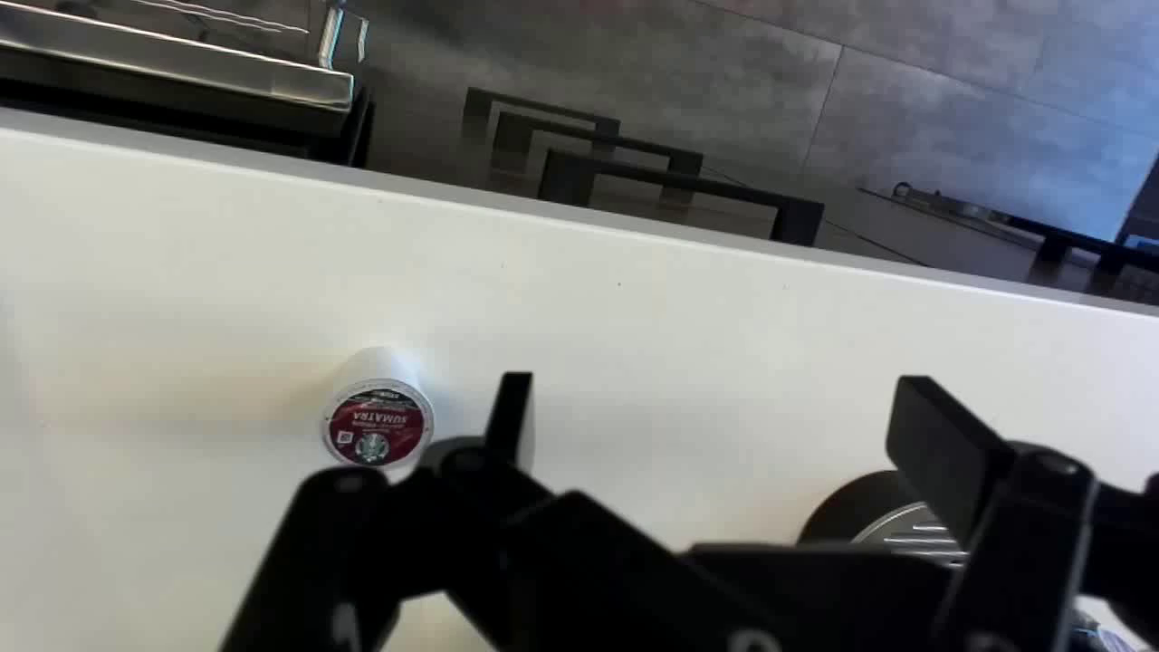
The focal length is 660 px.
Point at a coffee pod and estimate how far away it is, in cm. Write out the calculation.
Pixel: (379, 420)
Opposite edges: (334, 393), (432, 429)
Apparent span = √((432 − 334)² + (429 − 393)²) = 104 px
Physical span ≈ 4.8 cm
Distance from the camera = focal length × physical span ÷ apparent span = 660 × 4.8 ÷ 104 = 30.5 cm
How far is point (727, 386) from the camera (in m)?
0.401
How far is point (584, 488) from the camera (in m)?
0.402
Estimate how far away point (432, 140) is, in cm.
111.4
